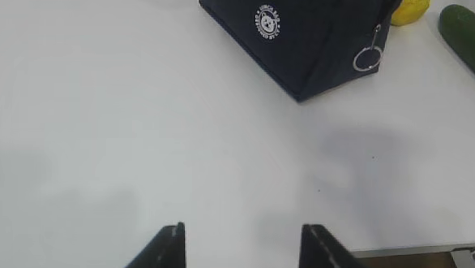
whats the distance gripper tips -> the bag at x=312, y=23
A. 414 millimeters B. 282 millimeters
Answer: B.
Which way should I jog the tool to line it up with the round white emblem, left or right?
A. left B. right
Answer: B.
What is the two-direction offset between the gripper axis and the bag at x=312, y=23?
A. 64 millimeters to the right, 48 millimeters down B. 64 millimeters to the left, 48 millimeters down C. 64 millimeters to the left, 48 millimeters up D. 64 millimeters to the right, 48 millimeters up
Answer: D.
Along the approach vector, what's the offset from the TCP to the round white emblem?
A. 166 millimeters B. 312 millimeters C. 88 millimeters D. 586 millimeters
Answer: B.
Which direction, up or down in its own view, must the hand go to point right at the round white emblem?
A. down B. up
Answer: B.
